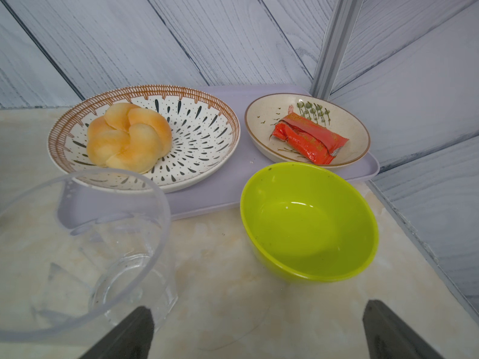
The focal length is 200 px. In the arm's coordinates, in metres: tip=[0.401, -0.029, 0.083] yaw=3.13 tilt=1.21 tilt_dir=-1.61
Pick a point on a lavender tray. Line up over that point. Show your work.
Lavender tray: at (200, 194)
Spot straight below the gripper: (241, 341)
Error right in the picture ≈ -0.049 m
Error up in the picture ≈ 0.120 m
Picture right, in the arm's axes = (cos(yaw), sin(yaw)) = (cos(3.13), sin(3.13)) = (-1.000, 0.012)
Picture up, in the arm's axes = (-sin(yaw), cos(yaw)) = (-0.012, -1.000)
Move = error right · picture right + error up · picture up = -0.049 · (-1.000, 0.012) + 0.120 · (-0.012, -1.000) = (0.048, -0.121) m
New position = tip + move = (0.401, -0.029) + (0.048, -0.121) = (0.449, -0.150) m
Distance to move = √(0.048² + (-0.121)²) = 0.130 m
Lined up before moving (within 0.02 m)? 0.130 ≥ 0.02, so no
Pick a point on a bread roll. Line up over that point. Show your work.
Bread roll: at (129, 136)
Spot straight below the gripper: (241, 341)
Error right in the picture ≈ -0.129 m
Error up in the picture ≈ 0.161 m
Picture right, in the arm's axes = (cos(yaw), sin(yaw)) = (cos(3.13), sin(3.13)) = (-1.000, 0.012)
Picture up, in the arm's axes = (-sin(yaw), cos(yaw)) = (-0.012, -1.000)
Move = error right · picture right + error up · picture up = -0.129 · (-1.000, 0.012) + 0.161 · (-0.012, -1.000) = (0.127, -0.163) m
New position = tip + move = (0.401, -0.029) + (0.127, -0.163) = (0.528, -0.192) m
Distance to move = √(0.127² + (-0.163)²) = 0.207 m
Lined up before moving (within 0.02 m)? 0.207 ≥ 0.02, so no
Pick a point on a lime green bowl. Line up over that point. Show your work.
Lime green bowl: at (308, 222)
Spot straight below the gripper: (241, 341)
Error right in the picture ≈ 0.065 m
Error up in the picture ≈ 0.096 m
Picture right, in the arm's axes = (cos(yaw), sin(yaw)) = (cos(3.13), sin(3.13)) = (-1.000, 0.012)
Picture up, in the arm's axes = (-sin(yaw), cos(yaw)) = (-0.012, -1.000)
Move = error right · picture right + error up · picture up = 0.065 · (-1.000, 0.012) + 0.096 · (-0.012, -1.000) = (-0.066, -0.095) m
New position = tip + move = (0.401, -0.029) + (-0.066, -0.095) = (0.335, -0.124) m
Distance to move = √((-0.066)² + (-0.095)²) = 0.116 m
Lined up before moving (within 0.02 m)? 0.116 ≥ 0.02, so no
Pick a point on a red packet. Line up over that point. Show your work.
Red packet: at (309, 138)
Spot straight below the gripper: (241, 341)
Error right in the picture ≈ 0.083 m
Error up in the picture ≈ 0.211 m
Picture right, in the arm's axes = (cos(yaw), sin(yaw)) = (cos(3.13), sin(3.13)) = (-1.000, 0.012)
Picture up, in the arm's axes = (-sin(yaw), cos(yaw)) = (-0.012, -1.000)
Move = error right · picture right + error up · picture up = 0.083 · (-1.000, 0.012) + 0.211 · (-0.012, -1.000) = (-0.086, -0.210) m
New position = tip + move = (0.401, -0.029) + (-0.086, -0.210) = (0.315, -0.239) m
Distance to move = √((-0.086)² + (-0.210)²) = 0.227 m
Lined up before moving (within 0.02 m)? 0.227 ≥ 0.02, so no
